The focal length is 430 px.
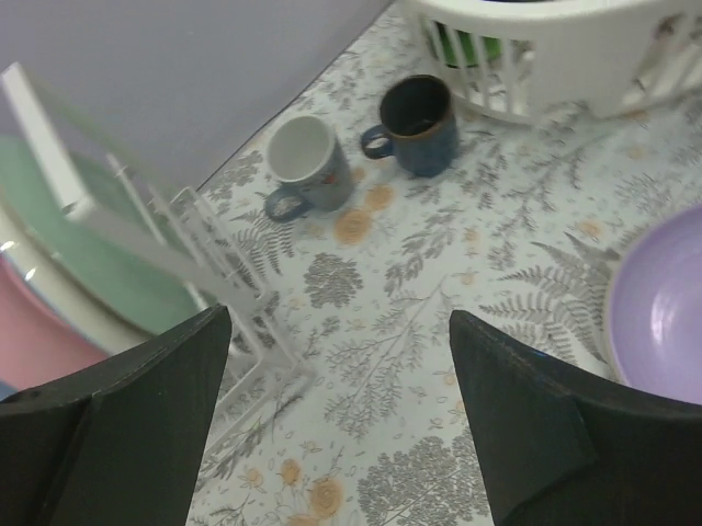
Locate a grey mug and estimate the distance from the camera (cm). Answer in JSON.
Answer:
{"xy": [308, 166], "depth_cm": 38.7}

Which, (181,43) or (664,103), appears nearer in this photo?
(664,103)

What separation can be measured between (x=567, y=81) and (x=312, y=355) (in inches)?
12.38

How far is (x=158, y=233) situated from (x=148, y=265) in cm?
6.3

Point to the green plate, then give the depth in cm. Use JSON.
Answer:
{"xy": [78, 252], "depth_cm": 23.9}

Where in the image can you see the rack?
[219, 264]

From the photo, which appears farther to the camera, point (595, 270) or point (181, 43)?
point (181, 43)

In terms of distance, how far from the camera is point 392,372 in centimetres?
37.9

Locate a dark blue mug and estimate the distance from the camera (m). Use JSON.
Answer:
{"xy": [416, 121], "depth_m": 0.409}

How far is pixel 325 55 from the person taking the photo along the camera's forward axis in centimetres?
52.5

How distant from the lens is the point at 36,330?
25.6 centimetres

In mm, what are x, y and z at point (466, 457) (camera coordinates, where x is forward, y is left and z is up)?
(338, -98, -151)

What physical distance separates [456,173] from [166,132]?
12.51 inches

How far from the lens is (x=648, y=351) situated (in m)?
0.318

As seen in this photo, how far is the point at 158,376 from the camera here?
0.094 metres

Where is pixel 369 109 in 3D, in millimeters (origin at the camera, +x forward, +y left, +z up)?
(476, -30, 175)

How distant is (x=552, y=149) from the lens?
39.1 cm

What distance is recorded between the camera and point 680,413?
6.1 cm

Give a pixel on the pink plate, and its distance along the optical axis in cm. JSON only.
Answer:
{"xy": [33, 339], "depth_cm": 25.3}

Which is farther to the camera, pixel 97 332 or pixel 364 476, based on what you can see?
pixel 364 476

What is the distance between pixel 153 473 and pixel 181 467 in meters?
0.018

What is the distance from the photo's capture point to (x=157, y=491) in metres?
0.094
